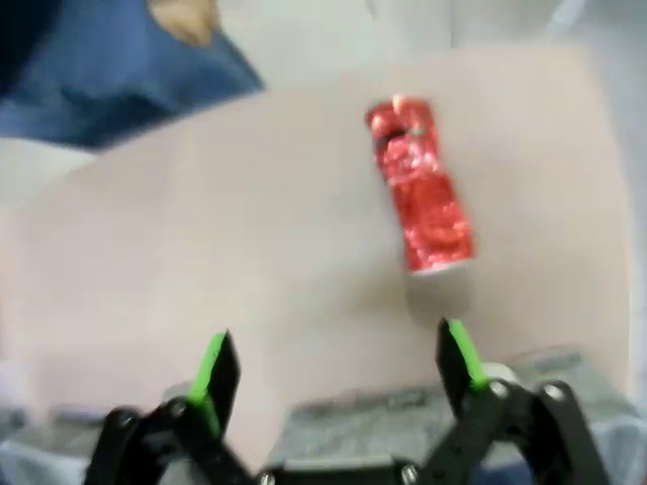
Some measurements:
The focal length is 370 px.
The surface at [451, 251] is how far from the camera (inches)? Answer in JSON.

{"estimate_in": 9.5}

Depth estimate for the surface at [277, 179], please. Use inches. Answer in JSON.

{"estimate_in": 12.4}

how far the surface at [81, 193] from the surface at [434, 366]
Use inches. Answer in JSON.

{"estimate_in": 16.9}

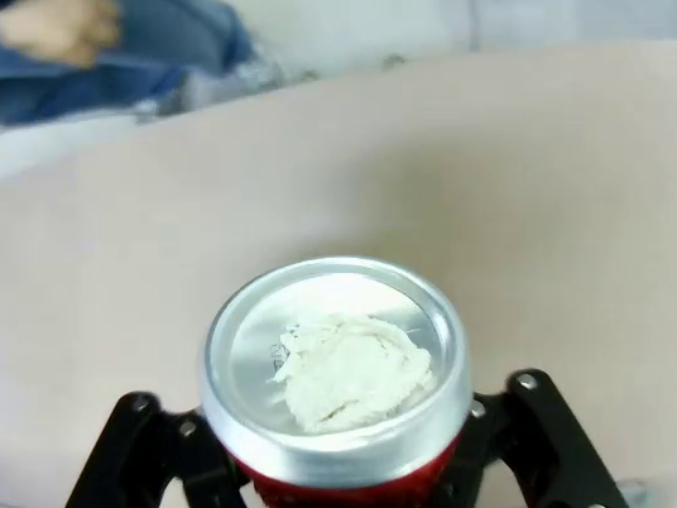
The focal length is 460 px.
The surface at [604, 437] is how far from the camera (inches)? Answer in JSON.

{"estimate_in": 9.1}

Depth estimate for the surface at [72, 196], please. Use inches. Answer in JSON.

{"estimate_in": 9.0}

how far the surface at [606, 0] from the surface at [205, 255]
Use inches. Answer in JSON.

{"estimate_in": 40.7}

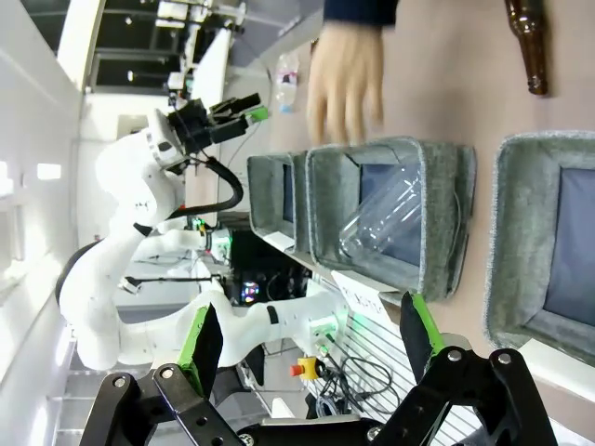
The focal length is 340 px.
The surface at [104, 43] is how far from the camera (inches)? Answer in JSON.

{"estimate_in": 160.7}

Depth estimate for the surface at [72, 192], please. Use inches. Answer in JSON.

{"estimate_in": 172.5}

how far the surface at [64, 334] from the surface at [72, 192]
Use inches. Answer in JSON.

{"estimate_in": 83.9}

